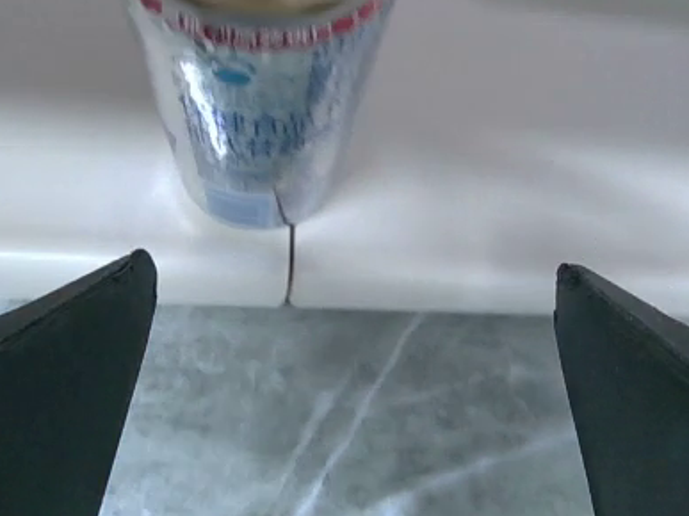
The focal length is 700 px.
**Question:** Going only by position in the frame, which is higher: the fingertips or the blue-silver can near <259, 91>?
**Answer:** the blue-silver can near <259, 91>

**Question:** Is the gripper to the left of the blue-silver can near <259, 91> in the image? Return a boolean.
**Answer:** false

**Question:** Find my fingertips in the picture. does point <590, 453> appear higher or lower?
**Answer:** lower

